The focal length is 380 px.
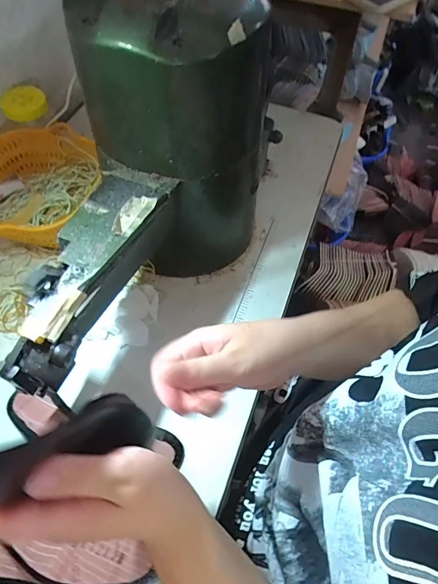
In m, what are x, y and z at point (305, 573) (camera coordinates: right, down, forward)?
(0.072, 0.232, 0.311)

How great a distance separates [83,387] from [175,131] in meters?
0.324

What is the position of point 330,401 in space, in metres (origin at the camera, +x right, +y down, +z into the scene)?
(0.091, 0.089, 0.310)

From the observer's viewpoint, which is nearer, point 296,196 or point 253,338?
point 253,338

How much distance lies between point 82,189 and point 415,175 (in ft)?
4.802

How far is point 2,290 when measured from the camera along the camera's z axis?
543mm

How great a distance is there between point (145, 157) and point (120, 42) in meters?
0.109

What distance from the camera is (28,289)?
13.13 inches

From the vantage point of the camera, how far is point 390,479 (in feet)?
0.814

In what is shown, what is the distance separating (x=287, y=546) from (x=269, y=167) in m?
0.583

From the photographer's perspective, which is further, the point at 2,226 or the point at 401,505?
the point at 2,226

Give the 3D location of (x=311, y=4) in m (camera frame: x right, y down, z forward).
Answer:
(0.152, -0.473, 0.628)

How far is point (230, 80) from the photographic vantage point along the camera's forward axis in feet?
1.170

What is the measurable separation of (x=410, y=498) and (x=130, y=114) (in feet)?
1.278

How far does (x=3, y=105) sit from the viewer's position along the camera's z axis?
601 mm

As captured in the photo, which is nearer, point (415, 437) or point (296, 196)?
point (415, 437)

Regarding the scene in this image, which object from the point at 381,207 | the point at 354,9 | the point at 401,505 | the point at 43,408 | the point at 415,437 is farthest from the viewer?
the point at 381,207

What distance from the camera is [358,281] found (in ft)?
3.744

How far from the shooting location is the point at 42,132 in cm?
62.5

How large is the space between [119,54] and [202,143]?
10.8cm

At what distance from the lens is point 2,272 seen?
0.568 meters

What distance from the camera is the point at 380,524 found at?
0.222 m

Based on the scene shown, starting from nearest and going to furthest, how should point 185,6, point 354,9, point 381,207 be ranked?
point 185,6 → point 354,9 → point 381,207
